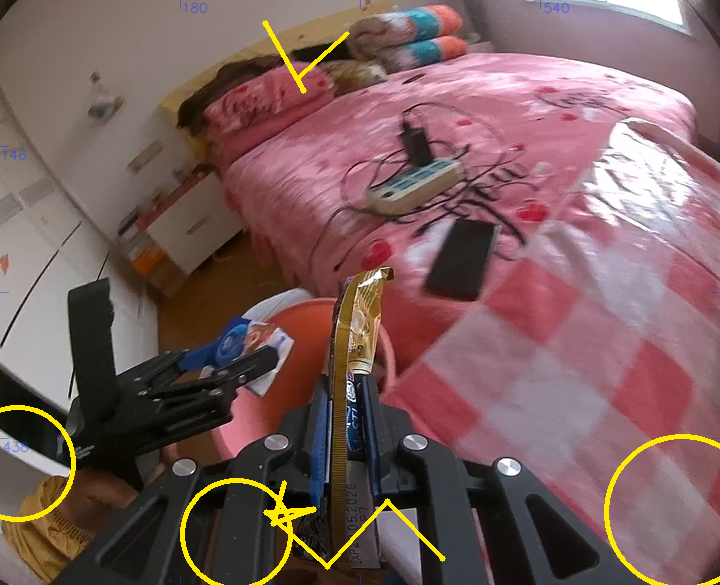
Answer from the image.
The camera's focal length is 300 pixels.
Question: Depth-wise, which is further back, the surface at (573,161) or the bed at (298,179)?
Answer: The bed at (298,179).

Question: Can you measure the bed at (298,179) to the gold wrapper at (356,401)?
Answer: Approx. 73.0cm.

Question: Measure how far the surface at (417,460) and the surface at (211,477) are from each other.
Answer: Approx. 5.6cm.

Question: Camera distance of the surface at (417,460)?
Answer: Approx. 6.8cm.

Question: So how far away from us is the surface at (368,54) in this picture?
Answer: Approx. 146.4cm.

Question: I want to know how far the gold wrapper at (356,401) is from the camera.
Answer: Approx. 10.5cm.

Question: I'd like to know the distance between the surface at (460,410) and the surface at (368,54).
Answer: Approx. 203.9cm.

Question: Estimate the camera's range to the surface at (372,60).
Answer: Approx. 143.9cm.

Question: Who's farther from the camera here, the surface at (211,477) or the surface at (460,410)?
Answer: The surface at (460,410).

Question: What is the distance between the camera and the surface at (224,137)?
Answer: Approx. 120.0cm.

